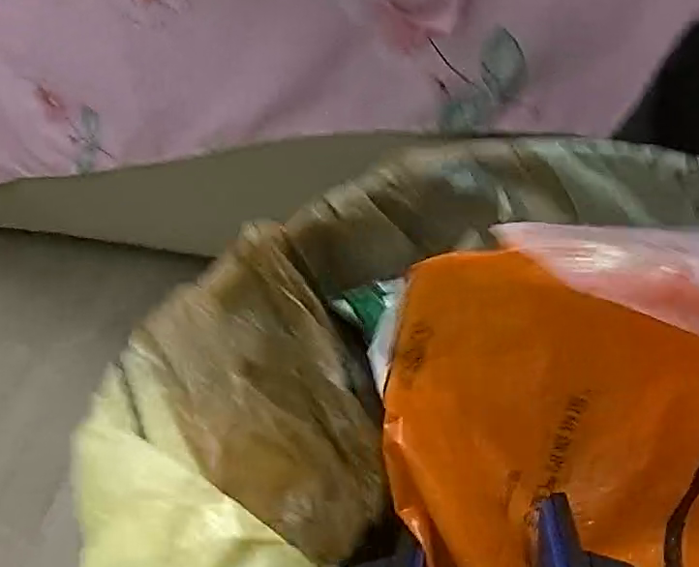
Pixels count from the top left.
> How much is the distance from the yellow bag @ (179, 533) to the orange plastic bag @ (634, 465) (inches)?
I get 3.6 in.
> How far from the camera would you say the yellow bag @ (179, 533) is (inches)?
About 3.9 in from the camera.
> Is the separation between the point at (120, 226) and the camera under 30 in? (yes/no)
no
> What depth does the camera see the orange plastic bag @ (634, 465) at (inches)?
4.3 in, roughly.
